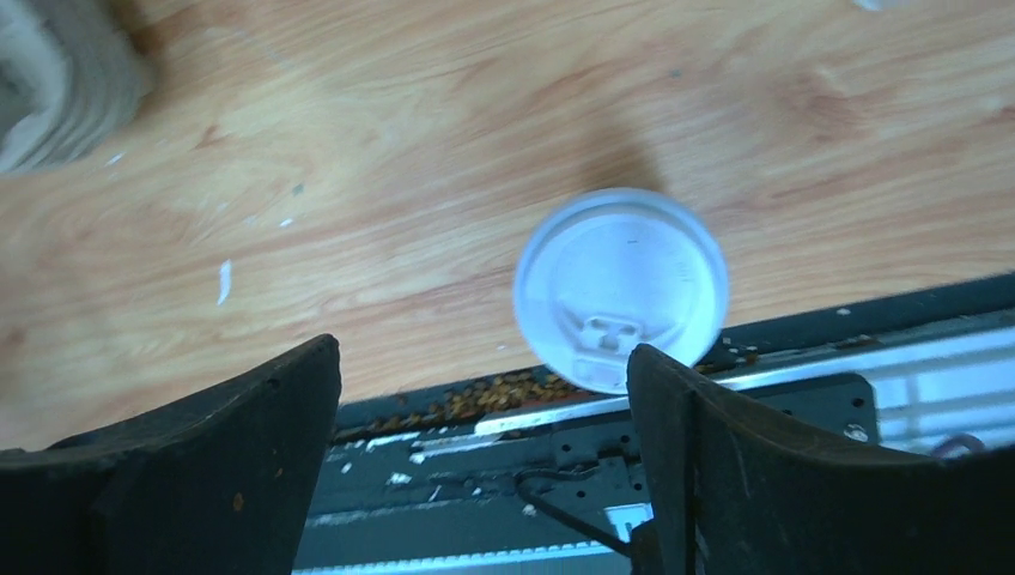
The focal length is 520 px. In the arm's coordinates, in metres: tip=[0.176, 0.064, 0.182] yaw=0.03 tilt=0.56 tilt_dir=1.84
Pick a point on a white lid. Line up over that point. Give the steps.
White lid: at (621, 282)
Going straight down, the gripper lands at: (517, 268)
Gap right in the picture ≈ 0.043 m
Gap up in the picture ≈ -0.002 m
Picture right, in the arm's axes = (cos(yaw), sin(yaw)) = (cos(0.03), sin(0.03)) = (1.000, 0.030)
Picture up, in the arm's axes = (-sin(yaw), cos(yaw)) = (-0.030, 1.000)
Move = gap right · picture right + gap up · picture up = 0.043 · (1.000, 0.030) + (-0.002) · (-0.030, 1.000) = (0.043, -0.001) m
Goal = tip + move = (0.176, 0.064) + (0.043, -0.001) = (0.219, 0.063) m
Distance to move = √(0.043² + (-0.001)²) = 0.043 m
Lined up before the move (within 0.02 m)? 0.043 ≥ 0.02, so no
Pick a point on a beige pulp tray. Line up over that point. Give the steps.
Beige pulp tray: at (76, 83)
Going straight down, the gripper lands at: (517, 268)
Gap right in the picture ≈ -0.217 m
Gap up in the picture ≈ 0.081 m
Picture right, in the arm's axes = (cos(yaw), sin(yaw)) = (cos(0.03), sin(0.03)) = (1.000, 0.030)
Picture up, in the arm's axes = (-sin(yaw), cos(yaw)) = (-0.030, 1.000)
Move = gap right · picture right + gap up · picture up = -0.217 · (1.000, 0.030) + 0.081 · (-0.030, 1.000) = (-0.219, 0.074) m
Goal = tip + move = (0.176, 0.064) + (-0.219, 0.074) = (-0.043, 0.138) m
Distance to move = √((-0.219)² + 0.074²) = 0.231 m
Lined up before the move (within 0.02 m)? 0.231 ≥ 0.02, so no
